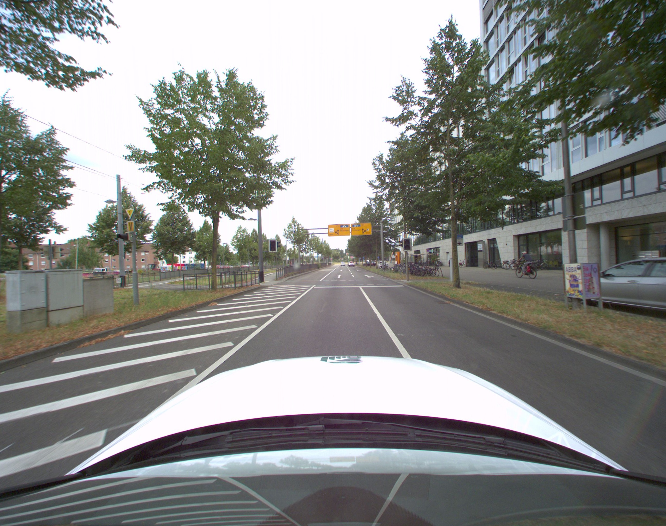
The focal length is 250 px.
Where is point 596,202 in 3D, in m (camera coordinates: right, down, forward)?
(19.17, -4.33, 18.46)

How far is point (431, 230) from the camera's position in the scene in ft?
67.6

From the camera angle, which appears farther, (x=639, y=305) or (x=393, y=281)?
(x=393, y=281)

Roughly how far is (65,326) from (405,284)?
49.1 feet

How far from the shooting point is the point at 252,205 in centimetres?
1127

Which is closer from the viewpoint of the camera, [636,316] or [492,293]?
[636,316]

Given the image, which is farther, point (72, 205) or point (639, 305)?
point (72, 205)

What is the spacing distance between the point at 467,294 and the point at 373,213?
1291 inches

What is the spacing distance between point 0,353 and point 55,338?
79cm

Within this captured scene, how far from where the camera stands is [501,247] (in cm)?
2917

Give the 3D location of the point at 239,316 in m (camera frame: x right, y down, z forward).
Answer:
(-2.83, 1.57, 7.17)

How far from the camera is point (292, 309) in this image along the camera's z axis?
8.27 metres

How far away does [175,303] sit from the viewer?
8.99m

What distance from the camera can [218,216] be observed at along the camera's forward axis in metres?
11.3

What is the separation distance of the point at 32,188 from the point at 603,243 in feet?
118

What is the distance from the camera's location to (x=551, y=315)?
593cm

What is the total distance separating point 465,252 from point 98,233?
48530 millimetres

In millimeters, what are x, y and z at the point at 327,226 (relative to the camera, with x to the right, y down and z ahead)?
(-1422, -5028, 36735)

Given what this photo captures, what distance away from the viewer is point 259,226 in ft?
63.3

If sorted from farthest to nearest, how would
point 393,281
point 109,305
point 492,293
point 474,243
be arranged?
1. point 474,243
2. point 393,281
3. point 492,293
4. point 109,305

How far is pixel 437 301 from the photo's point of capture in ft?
31.4

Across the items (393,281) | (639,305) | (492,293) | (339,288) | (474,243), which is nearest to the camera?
(639,305)

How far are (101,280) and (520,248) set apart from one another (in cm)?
3295
